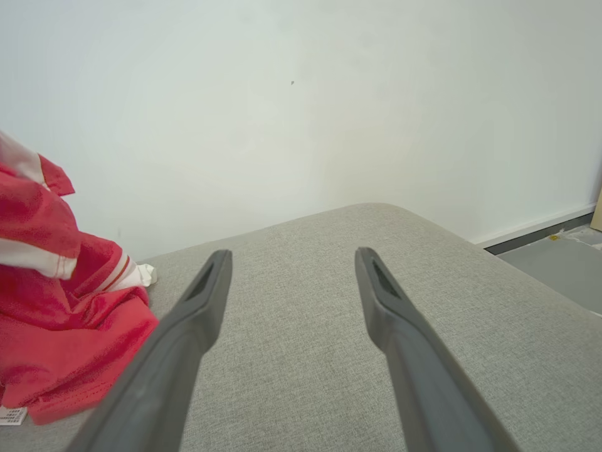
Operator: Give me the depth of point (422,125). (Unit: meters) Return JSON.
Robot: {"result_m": 0.677}
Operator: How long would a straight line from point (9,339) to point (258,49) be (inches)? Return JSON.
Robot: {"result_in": 21.2}
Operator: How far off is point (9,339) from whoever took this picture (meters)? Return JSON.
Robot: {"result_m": 0.222}
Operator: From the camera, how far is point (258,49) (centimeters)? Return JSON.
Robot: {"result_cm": 56.0}
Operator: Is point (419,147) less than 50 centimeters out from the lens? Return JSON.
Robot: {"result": false}
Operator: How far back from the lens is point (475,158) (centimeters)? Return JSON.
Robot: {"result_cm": 73.5}
